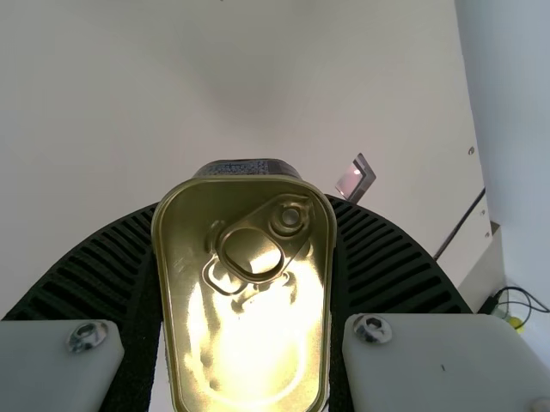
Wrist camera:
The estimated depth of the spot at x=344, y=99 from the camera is 0.35 meters.
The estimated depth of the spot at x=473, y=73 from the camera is 0.52 meters.
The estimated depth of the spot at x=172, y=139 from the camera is 0.26 meters.
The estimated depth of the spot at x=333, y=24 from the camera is 0.30 meters.
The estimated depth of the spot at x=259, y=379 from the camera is 0.11 meters.
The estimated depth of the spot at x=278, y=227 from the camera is 0.10 meters.
